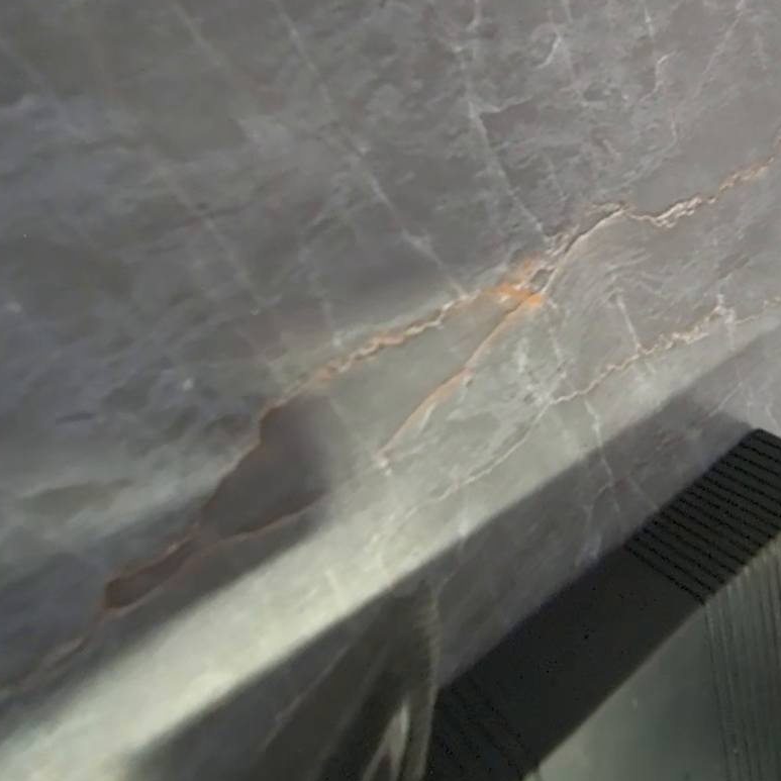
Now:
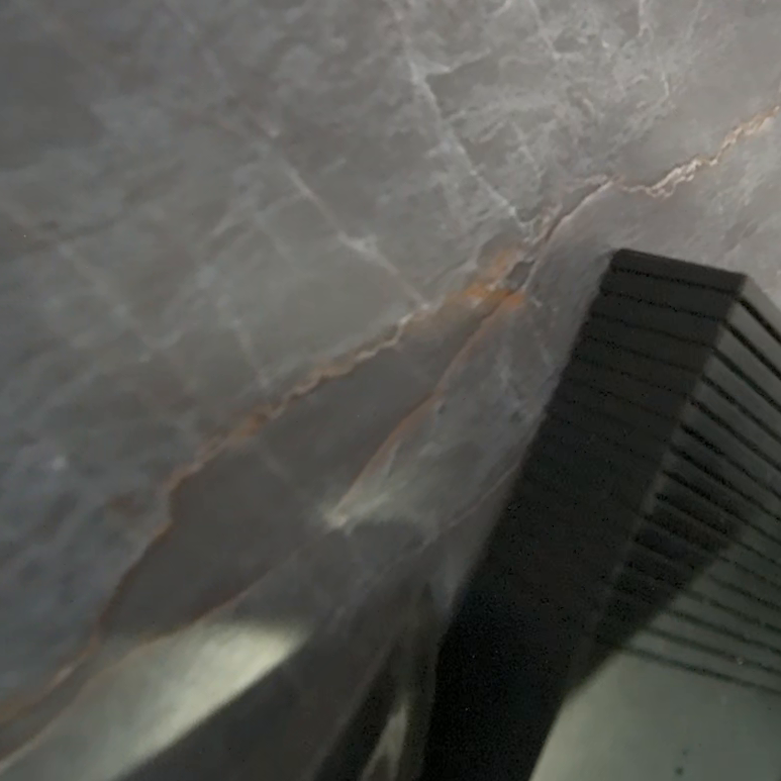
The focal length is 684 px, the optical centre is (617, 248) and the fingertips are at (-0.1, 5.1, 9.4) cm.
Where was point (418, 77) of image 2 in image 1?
[474, 114]
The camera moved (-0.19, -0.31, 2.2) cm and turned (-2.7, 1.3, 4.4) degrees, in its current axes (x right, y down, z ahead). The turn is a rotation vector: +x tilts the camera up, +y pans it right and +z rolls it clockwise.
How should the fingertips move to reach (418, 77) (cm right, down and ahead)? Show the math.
In image 1: (474, 114)
Lens distortion: small
Without the rotation = (474, 114) rotated by (2.7, -1.3, -4.4) degrees = (445, 92)
Disparity in x = 445 − 418 = 27 px
Pixels from centre = 445 − 617 = -172 px
Depth = (focal length × move right − pixels from centre × move ahead) / disparity = (684 × (-0.19) − (-172) × 2.2) / 27 = (-129.96 − (-378.4)) / 27 = 248.44 / 27 = 9.2 cm
Right of the camera = (x − centre x) × depth / focal length = (418 − 617) × 9.2 / 684 = -2.7 cm
Down from the camera = (y − centre y) × depth / focal length = (77 − 248) × 9.2 / 684 = -2.3 cm
Offset = (right, down, depth) − fingertips = (-2.7, -2.3, 9.2) − (-0.1, 5.1, 9.4) = (-2.6, -7.4, -0.2) cm
Between the fingers? no
